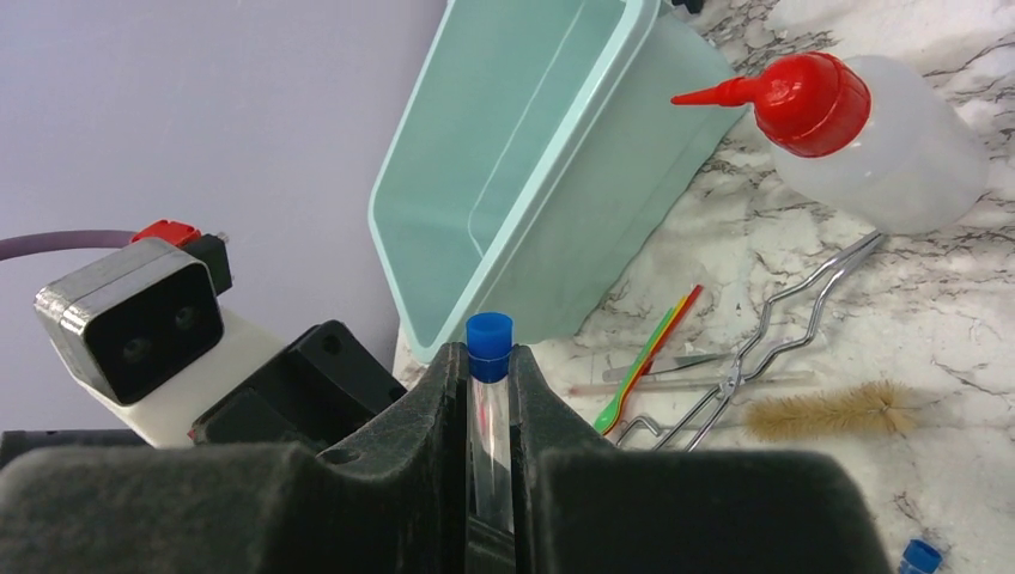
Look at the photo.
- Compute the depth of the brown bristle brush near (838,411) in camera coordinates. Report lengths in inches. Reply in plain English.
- The camera sees the brown bristle brush near (838,411) at a depth of 11.2 inches.
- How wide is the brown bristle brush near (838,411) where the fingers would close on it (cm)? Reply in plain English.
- The true width of the brown bristle brush near (838,411) is 2.5 centimeters.
